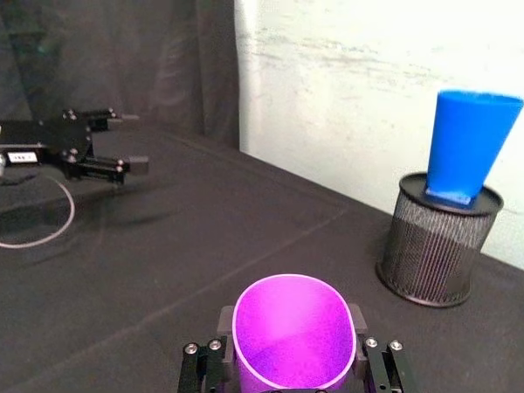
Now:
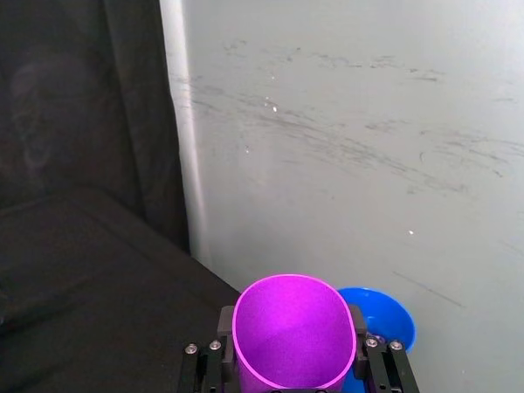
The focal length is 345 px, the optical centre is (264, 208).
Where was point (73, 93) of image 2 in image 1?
[158, 31]
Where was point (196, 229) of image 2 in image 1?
hidden
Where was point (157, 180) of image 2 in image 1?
[219, 125]
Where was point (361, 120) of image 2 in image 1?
[426, 44]
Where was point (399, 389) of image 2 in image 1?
on the gripper
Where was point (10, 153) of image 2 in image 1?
[101, 81]
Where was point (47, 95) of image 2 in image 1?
[136, 30]
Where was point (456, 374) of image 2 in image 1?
hidden
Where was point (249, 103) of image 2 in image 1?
[312, 46]
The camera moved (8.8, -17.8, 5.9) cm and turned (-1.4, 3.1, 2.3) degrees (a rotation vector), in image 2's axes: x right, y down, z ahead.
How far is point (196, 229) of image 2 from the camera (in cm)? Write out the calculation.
In image 1: hidden, so can't triangulate
Estimated depth ≈ 110.9 cm
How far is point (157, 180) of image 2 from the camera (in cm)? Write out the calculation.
In image 1: (219, 125)
Lens distortion: small
Corrected for the turn = (219, 125) rotated by (1.4, -3.1, -2.3) degrees = (196, 118)
Parallax in y = 118 - 180 = -62 px
Pixels from centre = 118 - 208 = -90 px
Depth = (focal length · move down - pixels from centre · move ahead) / parallax = (345 · (-17.8) - (-90) · 5.9) / (-62) = (-6141 - (-531)) / (-62) = -5610 / (-62) = 90.5 cm
